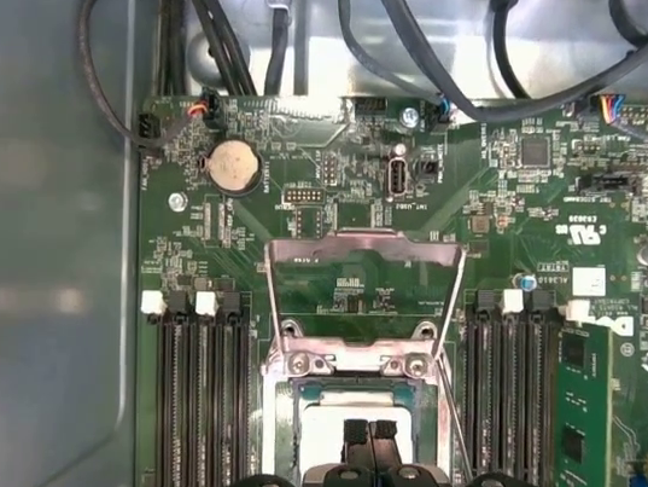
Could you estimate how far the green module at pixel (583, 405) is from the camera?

about 16.5 cm

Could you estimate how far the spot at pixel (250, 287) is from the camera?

about 19.6 cm

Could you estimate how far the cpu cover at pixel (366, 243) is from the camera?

about 19.2 cm

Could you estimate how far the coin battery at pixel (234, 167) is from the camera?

about 19.2 cm

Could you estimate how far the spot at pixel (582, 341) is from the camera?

about 16.6 cm

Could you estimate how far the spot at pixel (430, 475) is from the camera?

about 10.9 cm

